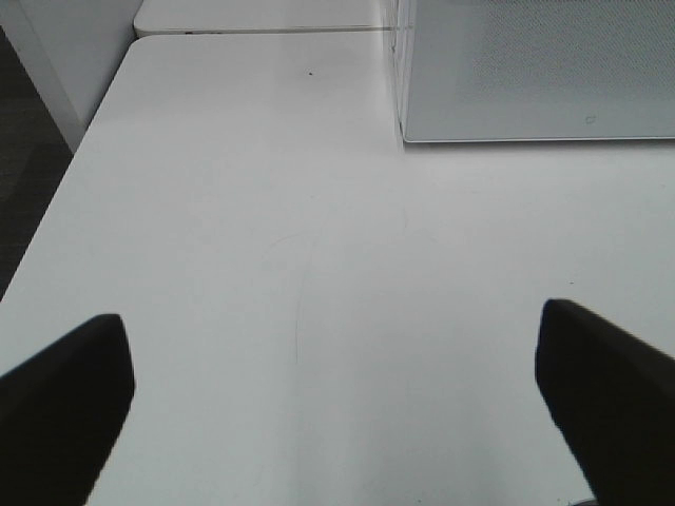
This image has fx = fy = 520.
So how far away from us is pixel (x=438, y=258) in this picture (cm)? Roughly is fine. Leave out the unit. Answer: 45
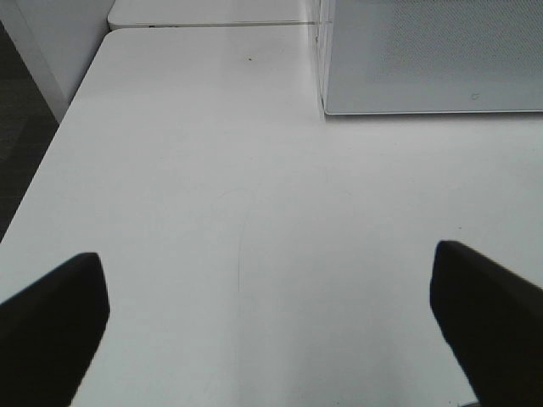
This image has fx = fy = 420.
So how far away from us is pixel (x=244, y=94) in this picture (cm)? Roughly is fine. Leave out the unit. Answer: 58
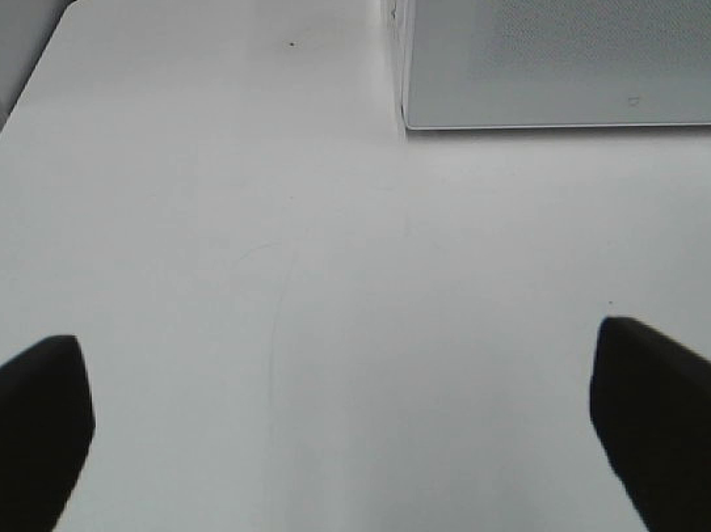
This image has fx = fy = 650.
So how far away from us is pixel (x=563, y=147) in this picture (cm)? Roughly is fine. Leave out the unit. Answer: 53
